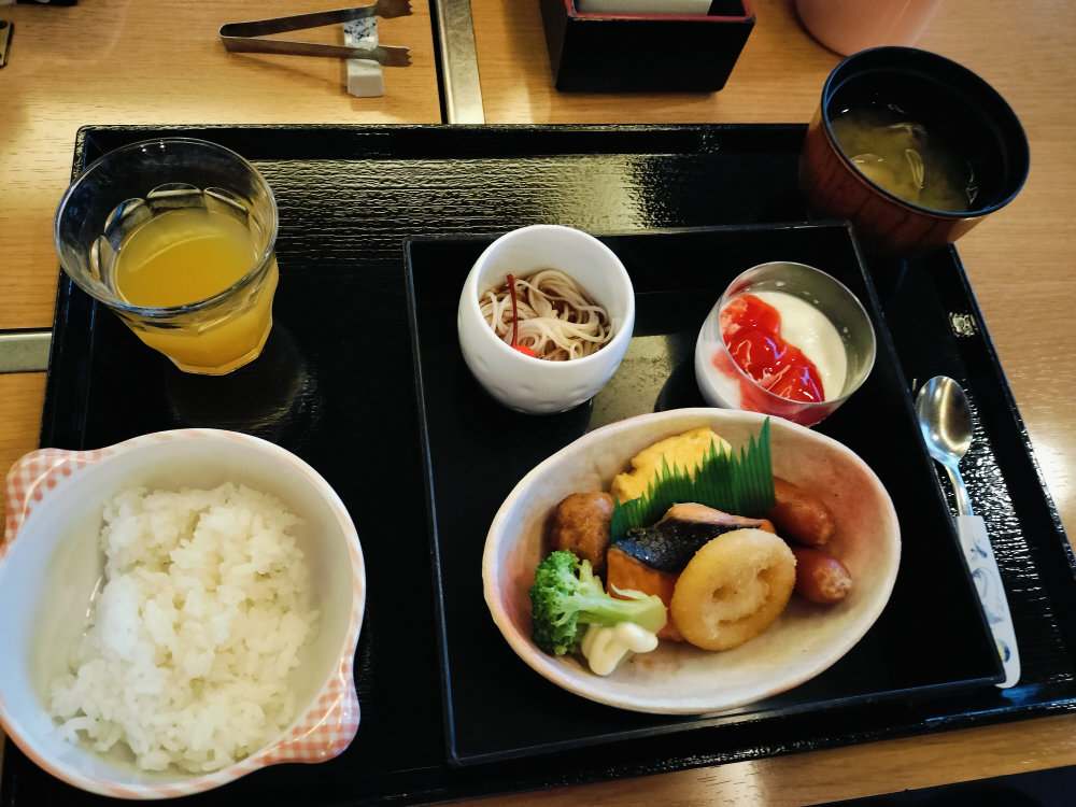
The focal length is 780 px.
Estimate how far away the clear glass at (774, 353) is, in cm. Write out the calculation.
Edges: (695, 347), (876, 347)
Physical size ≈ 8.8 cm
Size in the image = 876 - 695 = 181 px
Distance from the camera = focal length · physical size / size in the image = 780 · 8.8 / 181 = 37.9 cm
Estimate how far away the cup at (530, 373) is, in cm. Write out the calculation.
Edges: (546, 224), (546, 415)
Physical size ≈ 8.7 cm
Size in the image = 415 - 224 = 191 px
Distance from the camera = focal length · physical size / size in the image = 780 · 8.7 / 191 = 35.5 cm
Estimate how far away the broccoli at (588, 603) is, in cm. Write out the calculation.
Edges: (531, 609), (666, 609)
Physical size ≈ 5.6 cm
Size in the image = 666 - 531 = 135 px
Distance from the camera = focal length · physical size / size in the image = 780 · 5.6 / 135 = 32.4 cm
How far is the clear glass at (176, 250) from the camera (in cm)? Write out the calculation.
Edges: (180, 138), (182, 371)
Physical size ≈ 10.2 cm
Size in the image = √((182 - 180)² + (371 - 138)²) = 233 px
Distance from the camera = focal length · physical size / size in the image = 780 · 10.2 / 233 = 34.1 cm
